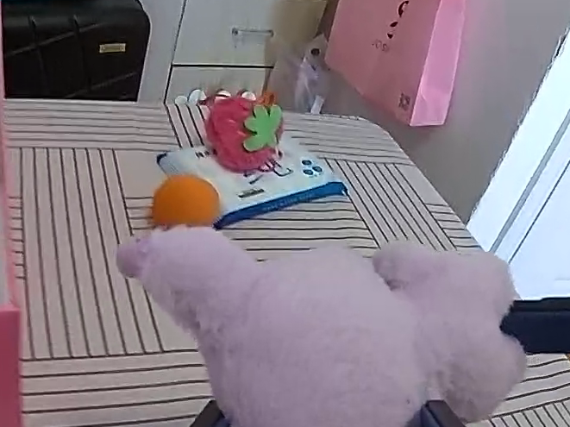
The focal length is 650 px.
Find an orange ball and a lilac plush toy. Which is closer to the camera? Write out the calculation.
Orange ball: at (182, 198), depth ≈ 39.5 cm
Lilac plush toy: at (326, 350), depth ≈ 14.2 cm
Comparison: 14.2 < 39.5
Closer: lilac plush toy
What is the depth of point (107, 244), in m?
0.383
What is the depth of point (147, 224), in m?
0.411
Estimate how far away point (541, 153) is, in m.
1.018
